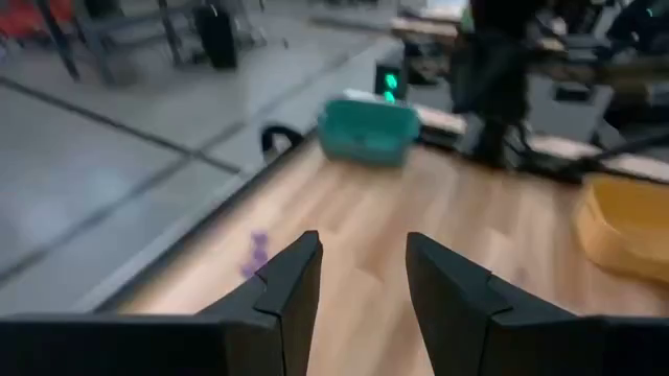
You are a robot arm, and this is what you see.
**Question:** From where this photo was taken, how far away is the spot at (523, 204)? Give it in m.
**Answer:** 0.610

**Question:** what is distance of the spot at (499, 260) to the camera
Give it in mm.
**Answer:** 508

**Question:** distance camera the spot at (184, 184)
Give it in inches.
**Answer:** 78.9

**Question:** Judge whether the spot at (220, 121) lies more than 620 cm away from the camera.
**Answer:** No

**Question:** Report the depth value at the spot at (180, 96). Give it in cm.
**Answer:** 298.0

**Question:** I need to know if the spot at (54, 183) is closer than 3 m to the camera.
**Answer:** Yes

